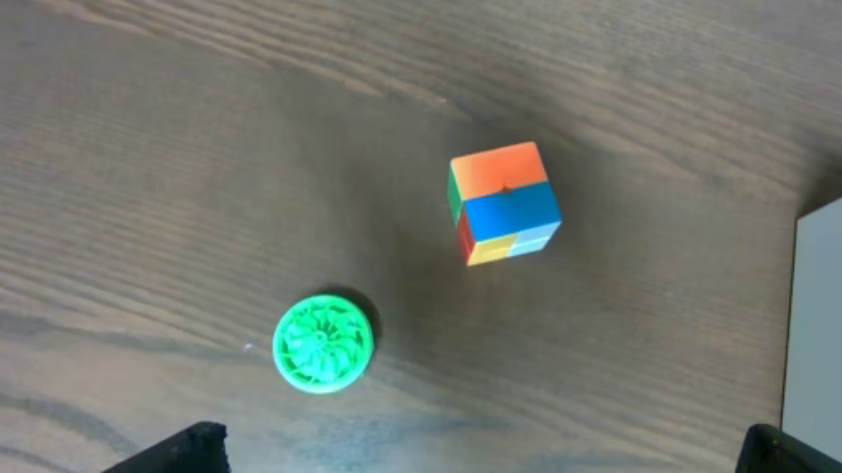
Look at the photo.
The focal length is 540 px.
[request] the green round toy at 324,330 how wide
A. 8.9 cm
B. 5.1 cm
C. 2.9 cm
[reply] B
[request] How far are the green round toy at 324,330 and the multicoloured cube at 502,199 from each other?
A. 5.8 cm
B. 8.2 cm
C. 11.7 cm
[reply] C
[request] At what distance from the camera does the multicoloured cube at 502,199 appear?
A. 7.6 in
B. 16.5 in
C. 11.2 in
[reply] C
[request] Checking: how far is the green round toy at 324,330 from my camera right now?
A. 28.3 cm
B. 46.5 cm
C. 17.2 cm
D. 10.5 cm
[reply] A
